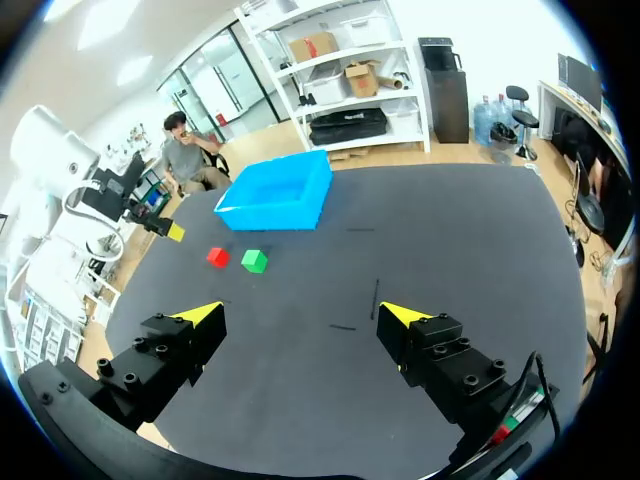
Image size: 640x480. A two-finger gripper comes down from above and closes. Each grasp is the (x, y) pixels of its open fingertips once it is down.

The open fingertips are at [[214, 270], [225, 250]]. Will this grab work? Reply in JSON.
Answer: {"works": true}

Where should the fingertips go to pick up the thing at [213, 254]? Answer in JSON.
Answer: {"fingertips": [[211, 269], [229, 248]]}

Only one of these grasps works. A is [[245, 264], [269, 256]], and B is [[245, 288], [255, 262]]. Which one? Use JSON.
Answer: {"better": "A", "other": "finger_hits_object"}

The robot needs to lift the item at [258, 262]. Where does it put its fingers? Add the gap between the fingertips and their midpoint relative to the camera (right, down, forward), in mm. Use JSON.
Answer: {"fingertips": [[252, 278], [264, 250]], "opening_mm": 59, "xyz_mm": [-90, 56, 371]}

